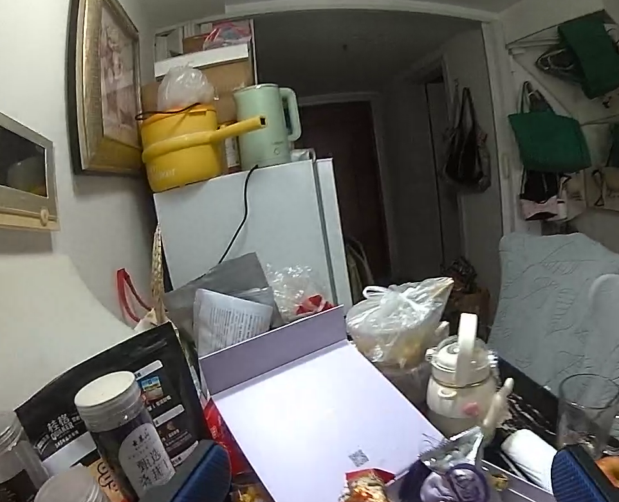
**How far are the spot at (x=445, y=330) and the spot at (x=177, y=72) from each other?
(A) 0.50 m (B) 0.91 m**
B

**How far is the spot at (x=412, y=195) from where the picture was taken?
(A) 3.56 m (B) 1.84 m**
A

**From the camera's point of view, how much farther is the spot at (x=358, y=134) than the spot at (x=616, y=144)?
(A) 1.24 m (B) 2.08 m (C) 3.47 m (D) 5.79 m**
B

**how far between the spot at (x=315, y=26) and the spot at (x=616, y=144)
(A) 7.12 m (B) 13.73 m (C) 1.91 m (D) 3.69 m**
C

**Distance of the spot at (x=315, y=26) from the lens?
(A) 0.97 m (B) 1.38 m (C) 1.97 m**
C

